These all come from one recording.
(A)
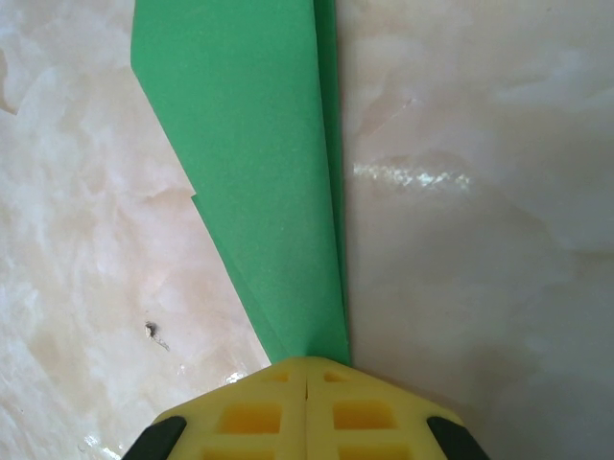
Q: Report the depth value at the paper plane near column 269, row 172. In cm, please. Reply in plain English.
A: The camera is 8.7 cm from the paper plane near column 269, row 172.
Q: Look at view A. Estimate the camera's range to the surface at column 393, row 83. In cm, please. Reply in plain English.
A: 7.4 cm from the camera.
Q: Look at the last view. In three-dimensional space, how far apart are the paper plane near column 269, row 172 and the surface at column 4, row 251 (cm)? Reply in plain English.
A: Estimated: 15.2 cm.
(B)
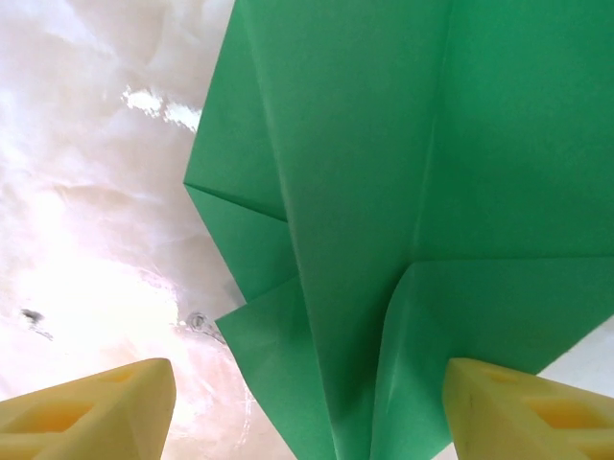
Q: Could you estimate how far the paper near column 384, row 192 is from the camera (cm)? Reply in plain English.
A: It's roughly 8.8 cm from the lens.
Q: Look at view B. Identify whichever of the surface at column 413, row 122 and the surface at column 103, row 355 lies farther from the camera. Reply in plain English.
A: The surface at column 103, row 355 is further away.
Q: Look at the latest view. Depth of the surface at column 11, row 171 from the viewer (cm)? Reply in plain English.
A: Depth: 10.4 cm.
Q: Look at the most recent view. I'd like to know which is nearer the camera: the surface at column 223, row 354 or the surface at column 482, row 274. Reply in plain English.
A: Should be the surface at column 482, row 274.
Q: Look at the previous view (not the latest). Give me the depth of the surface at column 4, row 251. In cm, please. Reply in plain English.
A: That's 16.7 cm.
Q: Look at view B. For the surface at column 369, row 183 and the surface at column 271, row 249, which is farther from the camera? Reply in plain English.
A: Probably the surface at column 271, row 249.
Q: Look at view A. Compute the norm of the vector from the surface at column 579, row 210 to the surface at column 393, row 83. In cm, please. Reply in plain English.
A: ~4.0 cm
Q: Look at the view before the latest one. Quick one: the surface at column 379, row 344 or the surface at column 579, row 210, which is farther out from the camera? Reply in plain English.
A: Probably the surface at column 379, row 344.
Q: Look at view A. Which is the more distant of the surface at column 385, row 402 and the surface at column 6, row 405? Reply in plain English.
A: The surface at column 6, row 405 is further away.
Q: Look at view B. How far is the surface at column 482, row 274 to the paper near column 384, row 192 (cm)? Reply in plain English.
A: They're about 3.2 cm apart.
